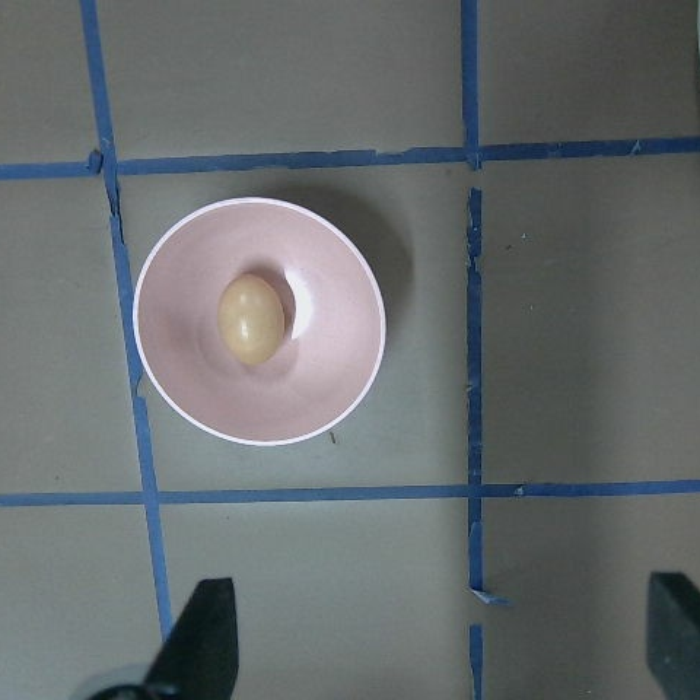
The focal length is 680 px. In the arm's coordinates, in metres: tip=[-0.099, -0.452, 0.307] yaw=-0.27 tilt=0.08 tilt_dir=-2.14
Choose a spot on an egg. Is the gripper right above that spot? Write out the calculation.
Egg: at (253, 321)
Where the gripper would land: (416, 348)
Gap right in the image ≈ -0.103 m
Gap up in the image ≈ 0.027 m
Image right, in the arm's axes = (cos(yaw), sin(yaw)) = (cos(-0.27), sin(-0.27)) = (0.964, -0.267)
Image up, in the arm's axes = (-sin(yaw), cos(yaw)) = (0.267, 0.964)
Move = gap right × image right + gap up × image up = -0.103 × (0.964, -0.267) + 0.027 × (0.267, 0.964) = (-0.092, 0.054) m
Goal = tip + move = (-0.099, -0.452) + (-0.092, 0.054) = (-0.191, -0.398) m
Distance to move = √((-0.092)² + 0.054²) = 0.107 m
Lined up (within 0.02 m)? 0.107 ≥ 0.02, so no
